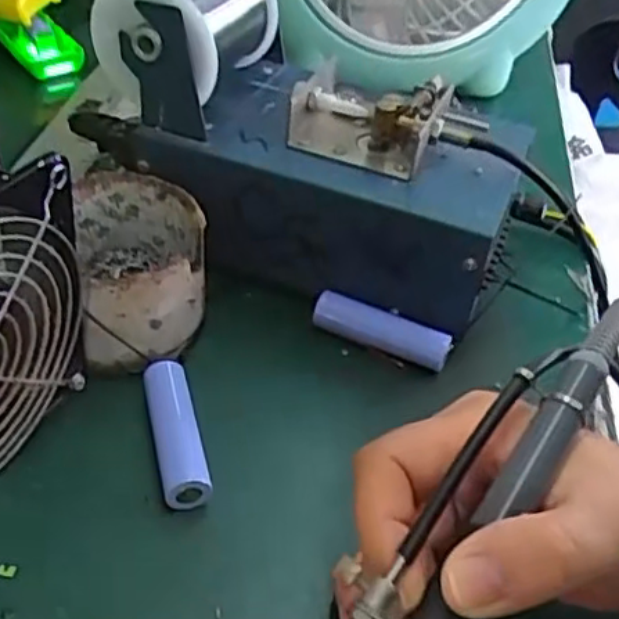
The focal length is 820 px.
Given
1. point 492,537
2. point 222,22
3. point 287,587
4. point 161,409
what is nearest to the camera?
point 492,537

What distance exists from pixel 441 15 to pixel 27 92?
1.053ft

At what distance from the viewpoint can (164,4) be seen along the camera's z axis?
354mm

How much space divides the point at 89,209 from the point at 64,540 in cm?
16.3

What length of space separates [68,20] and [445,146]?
1.150 ft

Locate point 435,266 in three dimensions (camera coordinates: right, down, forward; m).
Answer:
(0.057, -0.019, 0.375)

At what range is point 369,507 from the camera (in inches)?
9.30

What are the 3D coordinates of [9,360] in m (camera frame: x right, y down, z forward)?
(-0.108, 0.018, 0.293)

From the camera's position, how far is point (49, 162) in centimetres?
27.5

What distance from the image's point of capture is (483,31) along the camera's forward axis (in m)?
0.578

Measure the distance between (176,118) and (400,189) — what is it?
0.110m

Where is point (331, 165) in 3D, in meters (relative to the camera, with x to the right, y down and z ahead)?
(0.010, -0.067, 0.384)

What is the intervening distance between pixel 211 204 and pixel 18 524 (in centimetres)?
17.3

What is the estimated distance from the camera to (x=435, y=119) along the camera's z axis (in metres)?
0.388

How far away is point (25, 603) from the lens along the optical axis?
282 millimetres

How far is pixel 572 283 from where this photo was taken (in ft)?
1.511

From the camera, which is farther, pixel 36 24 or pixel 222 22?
pixel 36 24

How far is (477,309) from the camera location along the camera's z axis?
0.387 metres

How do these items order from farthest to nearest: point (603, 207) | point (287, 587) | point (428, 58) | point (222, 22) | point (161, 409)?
point (603, 207) > point (428, 58) > point (222, 22) > point (161, 409) > point (287, 587)

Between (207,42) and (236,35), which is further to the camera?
(236,35)

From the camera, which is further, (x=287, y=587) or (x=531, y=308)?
(x=531, y=308)

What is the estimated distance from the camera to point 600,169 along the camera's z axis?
762 millimetres

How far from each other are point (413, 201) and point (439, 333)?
0.063m
